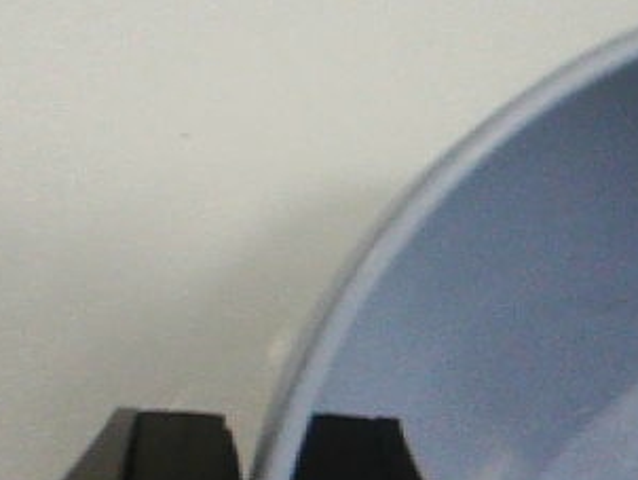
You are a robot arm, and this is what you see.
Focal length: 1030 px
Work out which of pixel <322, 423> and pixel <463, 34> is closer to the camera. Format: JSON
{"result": "pixel <322, 423>"}
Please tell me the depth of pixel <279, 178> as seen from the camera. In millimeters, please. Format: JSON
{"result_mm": 329}
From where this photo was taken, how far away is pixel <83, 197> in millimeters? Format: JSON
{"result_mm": 317}
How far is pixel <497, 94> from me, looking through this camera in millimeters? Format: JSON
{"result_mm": 348}
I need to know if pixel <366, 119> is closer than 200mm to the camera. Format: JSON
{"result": false}
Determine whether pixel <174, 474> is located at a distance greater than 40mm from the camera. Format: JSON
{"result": true}
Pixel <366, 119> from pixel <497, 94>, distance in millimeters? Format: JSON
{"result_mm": 45}
